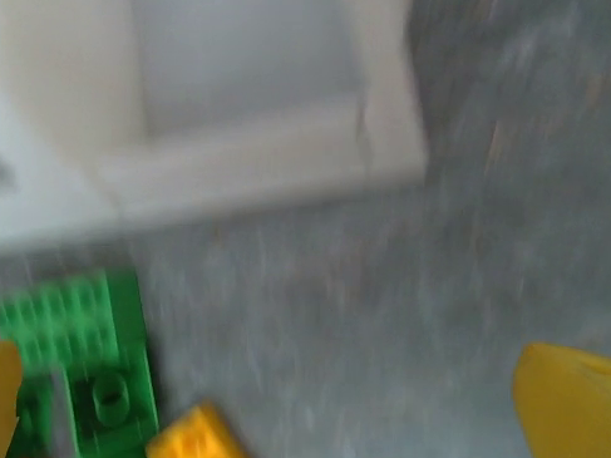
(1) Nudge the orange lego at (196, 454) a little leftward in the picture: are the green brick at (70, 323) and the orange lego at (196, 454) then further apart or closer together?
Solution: closer together
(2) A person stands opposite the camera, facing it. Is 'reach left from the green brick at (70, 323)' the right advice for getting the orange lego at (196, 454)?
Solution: yes
